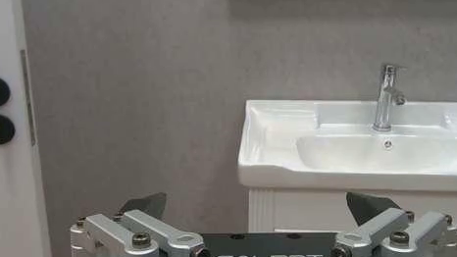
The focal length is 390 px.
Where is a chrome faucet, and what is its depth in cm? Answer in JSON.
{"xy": [388, 93], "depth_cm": 105.6}
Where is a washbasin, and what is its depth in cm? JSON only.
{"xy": [299, 144], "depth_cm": 103.9}
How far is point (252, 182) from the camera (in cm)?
72.5
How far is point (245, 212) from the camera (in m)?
1.035
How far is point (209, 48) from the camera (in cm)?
114.4
